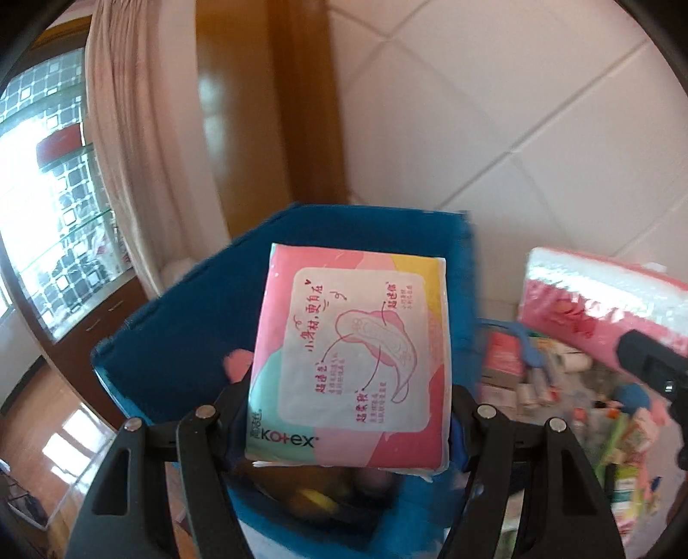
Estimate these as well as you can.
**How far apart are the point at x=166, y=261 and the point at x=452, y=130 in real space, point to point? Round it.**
roughly 1.36 m

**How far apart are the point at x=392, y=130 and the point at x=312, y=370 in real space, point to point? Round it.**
roughly 0.68 m

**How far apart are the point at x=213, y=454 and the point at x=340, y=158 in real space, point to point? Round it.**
roughly 0.67 m

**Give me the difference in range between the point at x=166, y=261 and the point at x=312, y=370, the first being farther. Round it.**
roughly 1.07 m

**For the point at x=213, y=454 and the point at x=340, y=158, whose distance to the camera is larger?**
the point at x=340, y=158

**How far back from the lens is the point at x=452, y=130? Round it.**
roughly 0.52 m

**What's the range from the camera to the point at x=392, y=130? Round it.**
roughly 0.58 m

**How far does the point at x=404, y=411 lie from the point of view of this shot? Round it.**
roughly 0.07 m

